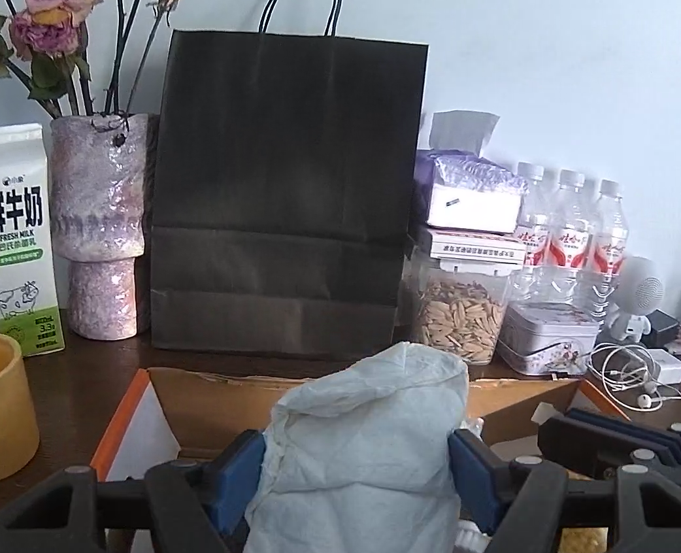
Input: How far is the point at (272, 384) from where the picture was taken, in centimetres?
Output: 31.5cm
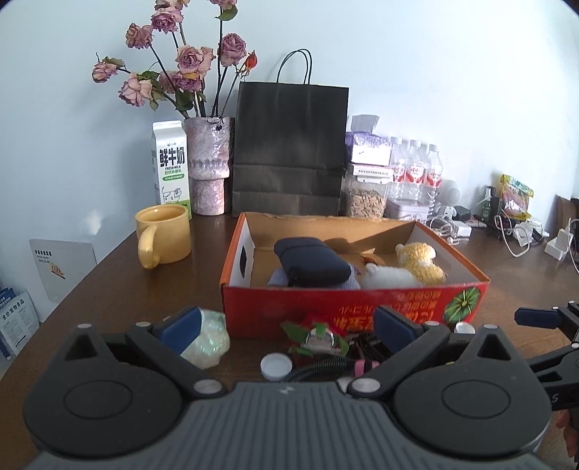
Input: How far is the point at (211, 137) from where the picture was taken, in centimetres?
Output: 56.2cm
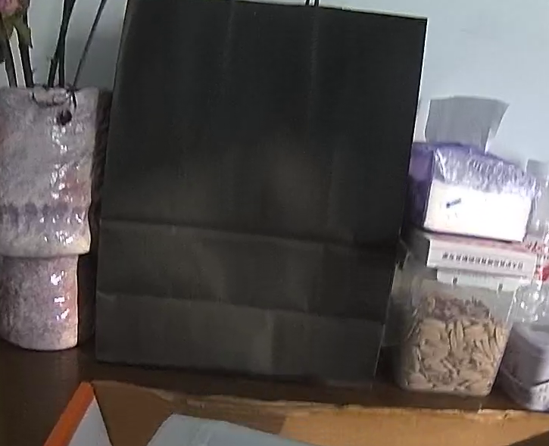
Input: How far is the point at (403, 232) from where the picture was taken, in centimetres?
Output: 46.8cm
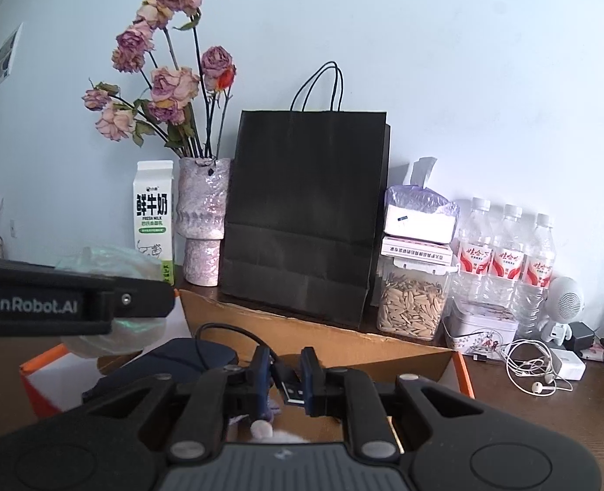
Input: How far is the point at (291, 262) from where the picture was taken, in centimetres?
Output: 52.4cm
